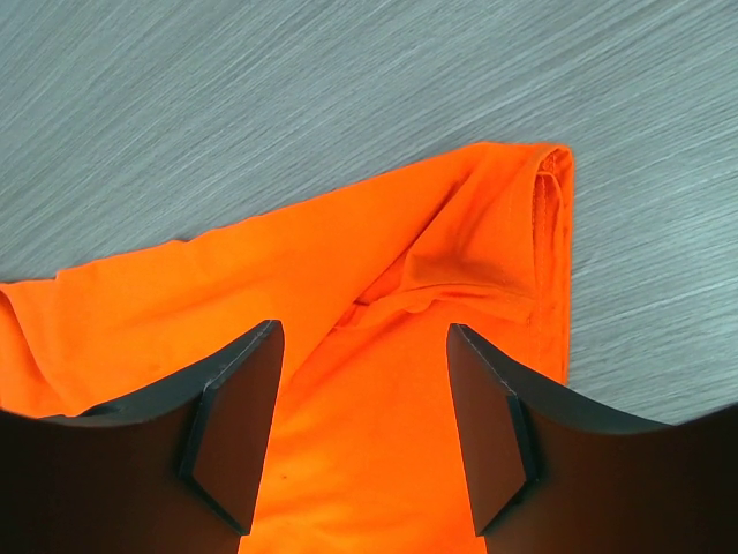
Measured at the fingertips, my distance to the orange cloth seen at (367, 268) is 5.0in.
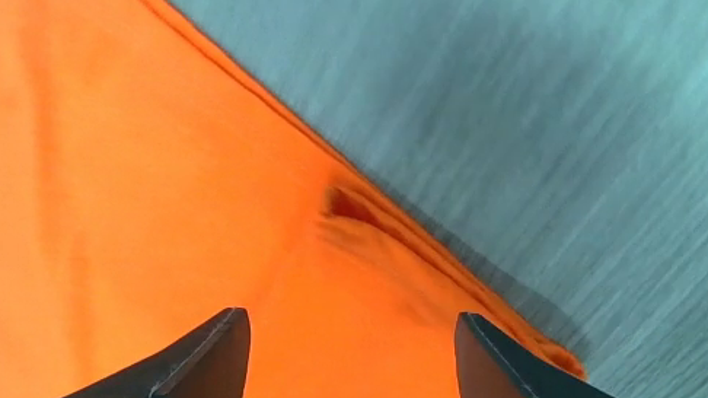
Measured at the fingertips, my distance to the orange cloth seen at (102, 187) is 5.9in.
